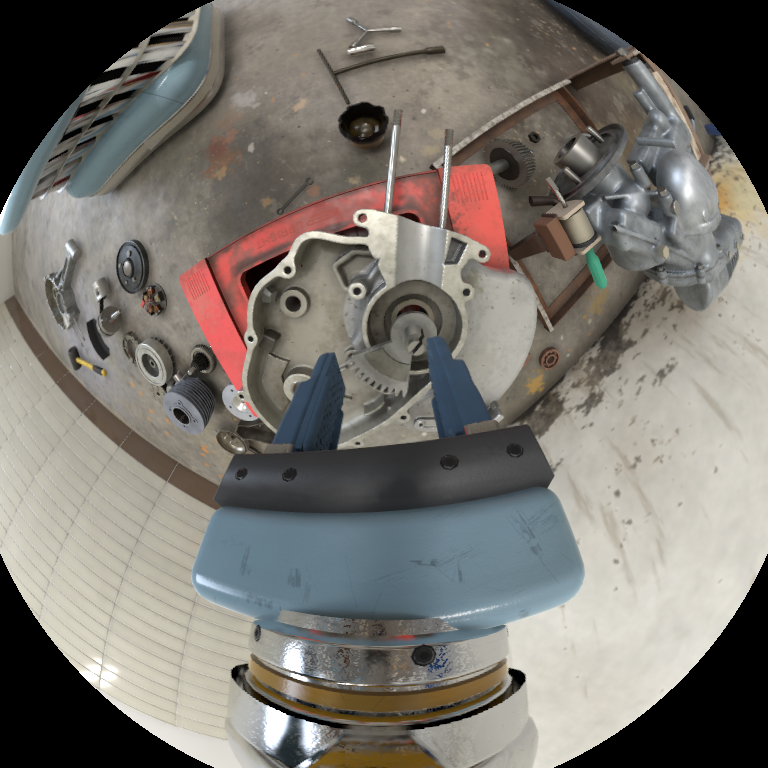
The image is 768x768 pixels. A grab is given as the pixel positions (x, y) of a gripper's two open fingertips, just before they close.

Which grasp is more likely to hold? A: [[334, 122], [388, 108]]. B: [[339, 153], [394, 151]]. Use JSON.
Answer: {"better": "A", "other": "slips"}

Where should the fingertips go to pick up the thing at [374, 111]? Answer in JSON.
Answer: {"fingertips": [[341, 140], [392, 130]]}

